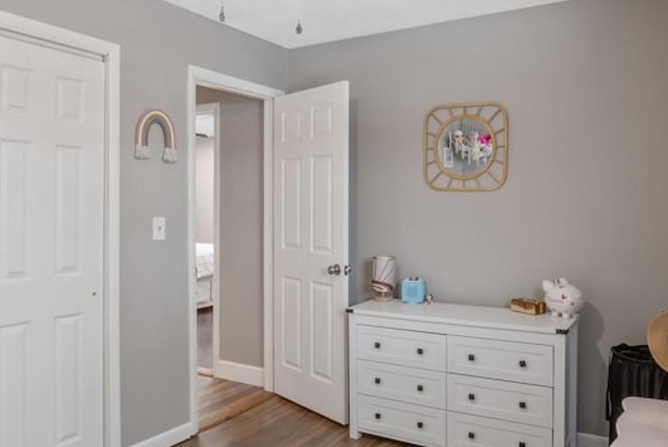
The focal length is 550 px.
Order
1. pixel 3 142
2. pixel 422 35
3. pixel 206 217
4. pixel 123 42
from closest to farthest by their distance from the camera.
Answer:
pixel 3 142 < pixel 123 42 < pixel 422 35 < pixel 206 217

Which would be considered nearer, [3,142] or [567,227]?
[3,142]

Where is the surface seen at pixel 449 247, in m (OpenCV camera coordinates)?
(0.72, 0.15, 3.42)

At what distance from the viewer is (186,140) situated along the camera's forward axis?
128 inches

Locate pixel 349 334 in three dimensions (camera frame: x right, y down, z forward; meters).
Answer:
(0.09, 0.66, 3.33)

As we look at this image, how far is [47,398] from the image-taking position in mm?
2619

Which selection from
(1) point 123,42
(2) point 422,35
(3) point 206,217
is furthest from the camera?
(3) point 206,217

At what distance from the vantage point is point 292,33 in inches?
144

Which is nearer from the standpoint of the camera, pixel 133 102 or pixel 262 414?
pixel 133 102

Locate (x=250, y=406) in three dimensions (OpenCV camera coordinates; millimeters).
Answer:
(-554, 1222, 3781)

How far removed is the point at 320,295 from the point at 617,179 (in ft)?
6.10

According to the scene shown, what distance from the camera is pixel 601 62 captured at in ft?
9.57

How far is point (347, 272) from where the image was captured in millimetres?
3381

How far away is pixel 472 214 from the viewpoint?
10.9ft

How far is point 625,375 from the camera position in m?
2.56

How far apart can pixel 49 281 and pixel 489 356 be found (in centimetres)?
217

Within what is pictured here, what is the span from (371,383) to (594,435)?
4.09 ft

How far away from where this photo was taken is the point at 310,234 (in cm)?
361

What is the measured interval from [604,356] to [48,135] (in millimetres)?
3010

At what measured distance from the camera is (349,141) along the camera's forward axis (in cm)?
363

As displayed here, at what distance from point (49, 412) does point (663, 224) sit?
3.13m

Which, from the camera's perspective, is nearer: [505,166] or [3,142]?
[3,142]

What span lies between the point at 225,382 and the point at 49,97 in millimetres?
2520
